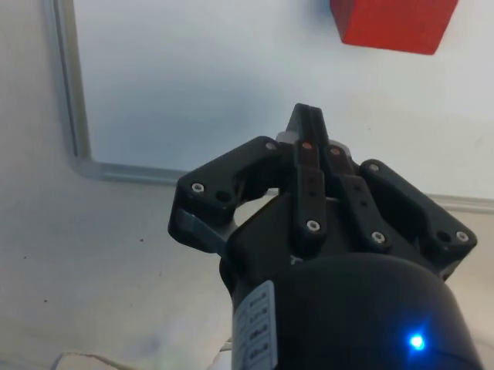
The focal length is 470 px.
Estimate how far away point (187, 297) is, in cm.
49.9
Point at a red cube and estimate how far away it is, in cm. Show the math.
Pixel: (393, 23)
Edges: (336, 27), (446, 27)
Span in pixels = 446 − 336 = 110 px
Real span ≈ 5.4 cm
Depth = focal length × real span ÷ span in pixels = 470 × 5.4 ÷ 110 = 23.1 cm
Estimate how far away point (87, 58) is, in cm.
30.2
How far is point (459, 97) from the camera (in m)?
0.324
